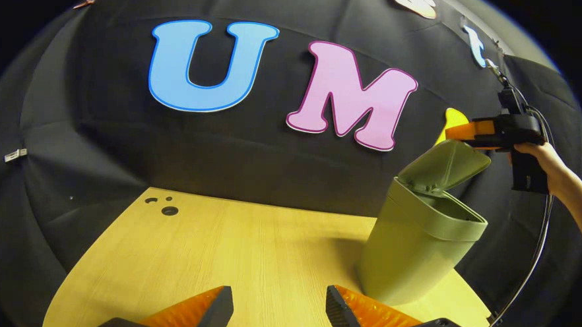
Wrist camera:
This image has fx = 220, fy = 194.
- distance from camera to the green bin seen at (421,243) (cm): 30.6
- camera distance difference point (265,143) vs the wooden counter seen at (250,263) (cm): 15.9
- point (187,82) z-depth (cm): 45.8
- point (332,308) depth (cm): 10.8
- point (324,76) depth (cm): 52.5
